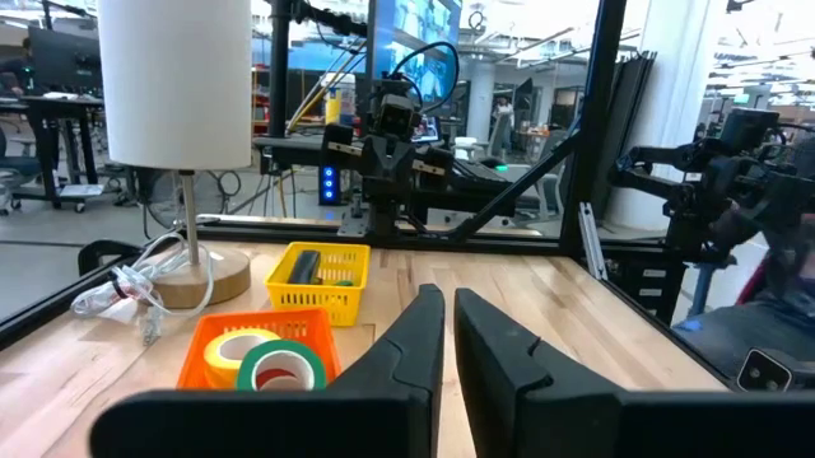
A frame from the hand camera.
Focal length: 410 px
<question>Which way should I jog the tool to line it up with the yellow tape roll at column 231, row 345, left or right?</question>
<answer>left</answer>
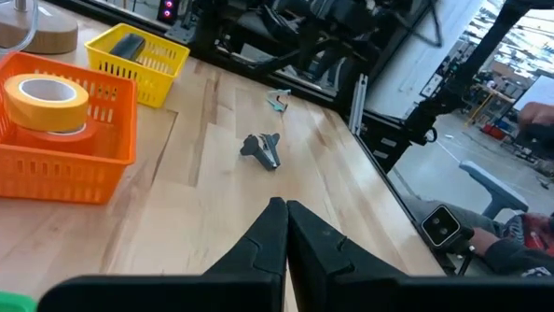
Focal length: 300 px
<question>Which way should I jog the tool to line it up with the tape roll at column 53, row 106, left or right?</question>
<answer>left</answer>
